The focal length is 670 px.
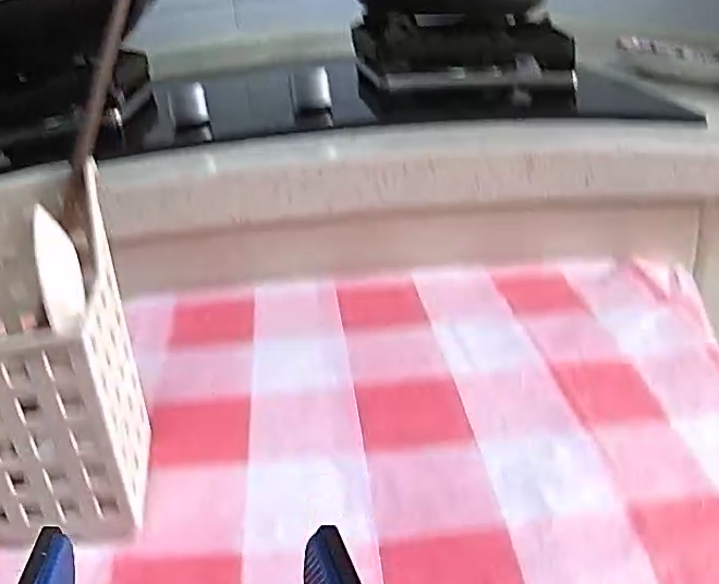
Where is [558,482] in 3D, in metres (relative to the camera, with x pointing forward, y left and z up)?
(0.297, -0.096, -0.084)

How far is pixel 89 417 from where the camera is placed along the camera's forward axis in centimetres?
23.3

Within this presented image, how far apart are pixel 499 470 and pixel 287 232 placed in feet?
0.770

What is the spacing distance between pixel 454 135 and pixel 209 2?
619 millimetres

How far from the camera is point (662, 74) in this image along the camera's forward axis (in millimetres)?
752

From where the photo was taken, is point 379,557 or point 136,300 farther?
point 136,300

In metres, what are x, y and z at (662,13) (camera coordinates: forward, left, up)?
(1.017, -0.550, 0.484)

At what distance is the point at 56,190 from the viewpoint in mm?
270

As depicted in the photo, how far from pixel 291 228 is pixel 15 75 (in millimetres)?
381

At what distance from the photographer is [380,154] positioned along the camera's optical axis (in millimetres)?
447

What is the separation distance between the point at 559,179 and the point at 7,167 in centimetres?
44.8

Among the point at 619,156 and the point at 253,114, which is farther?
the point at 253,114

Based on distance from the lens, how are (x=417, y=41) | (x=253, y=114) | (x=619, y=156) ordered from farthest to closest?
(x=417, y=41) → (x=253, y=114) → (x=619, y=156)

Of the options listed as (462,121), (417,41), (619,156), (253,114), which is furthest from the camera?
(417,41)

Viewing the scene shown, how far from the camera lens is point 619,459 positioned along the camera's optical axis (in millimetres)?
308

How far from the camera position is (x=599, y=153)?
1.500 feet

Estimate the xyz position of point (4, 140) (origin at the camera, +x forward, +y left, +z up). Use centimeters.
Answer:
(60.9, 35.2, 16.7)

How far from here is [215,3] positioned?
935 millimetres

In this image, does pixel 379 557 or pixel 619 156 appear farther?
pixel 619 156

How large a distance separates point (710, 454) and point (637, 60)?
627mm

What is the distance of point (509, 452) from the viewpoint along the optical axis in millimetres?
317

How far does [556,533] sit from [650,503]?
53 millimetres

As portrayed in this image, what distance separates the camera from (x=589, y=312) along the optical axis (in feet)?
1.433
